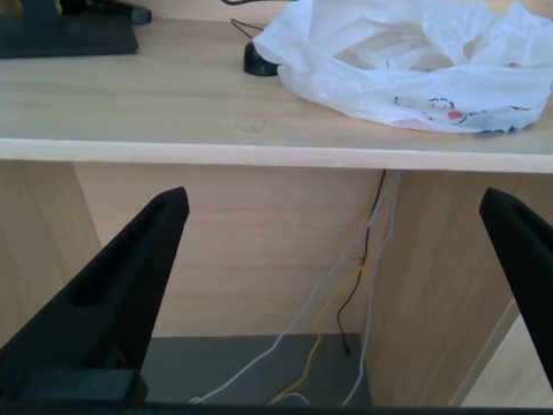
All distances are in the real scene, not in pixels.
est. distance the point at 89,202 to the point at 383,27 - 76.0 cm
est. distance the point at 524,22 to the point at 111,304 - 50.0 cm
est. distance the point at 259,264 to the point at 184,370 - 41.9 cm
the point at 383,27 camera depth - 46.8 cm
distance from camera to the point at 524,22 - 39.8 cm
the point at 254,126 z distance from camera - 35.6 cm
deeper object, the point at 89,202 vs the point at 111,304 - the point at 89,202
